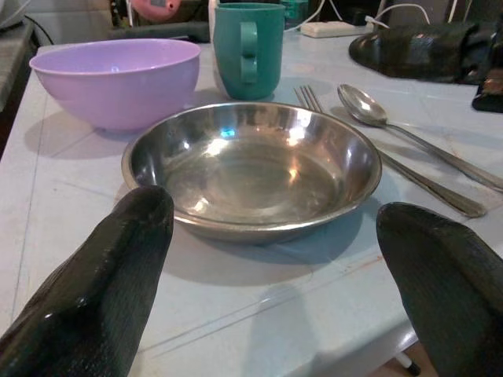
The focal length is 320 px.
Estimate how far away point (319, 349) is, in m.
0.130
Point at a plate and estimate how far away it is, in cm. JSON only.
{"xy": [251, 169], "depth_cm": 23.4}
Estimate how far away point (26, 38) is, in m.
0.662
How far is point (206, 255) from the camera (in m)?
0.170
